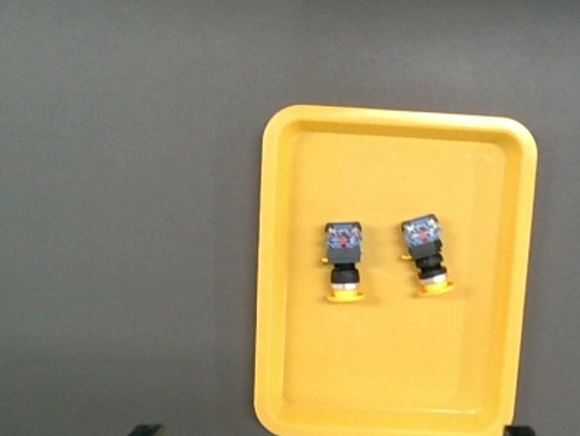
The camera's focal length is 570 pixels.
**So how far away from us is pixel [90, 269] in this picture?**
24.5 inches.

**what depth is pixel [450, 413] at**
23.2 inches.

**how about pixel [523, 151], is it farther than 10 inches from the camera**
Yes.

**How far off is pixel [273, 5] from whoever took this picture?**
22.9 inches.

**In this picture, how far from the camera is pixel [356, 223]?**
22.3 inches.

